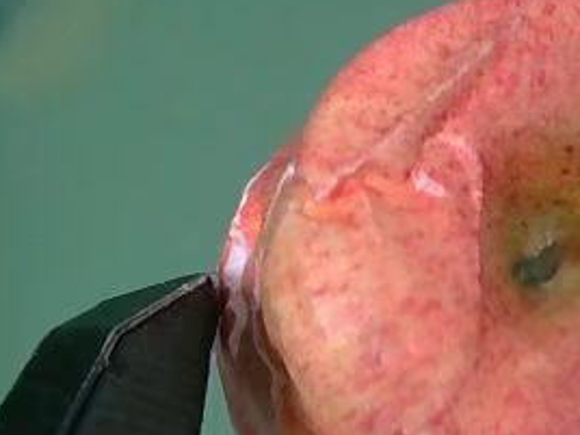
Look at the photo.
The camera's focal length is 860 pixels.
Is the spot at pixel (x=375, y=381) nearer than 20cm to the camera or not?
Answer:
yes
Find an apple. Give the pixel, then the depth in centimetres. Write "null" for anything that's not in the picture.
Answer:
(x=537, y=293), 7.9cm
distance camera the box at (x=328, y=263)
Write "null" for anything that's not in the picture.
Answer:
null
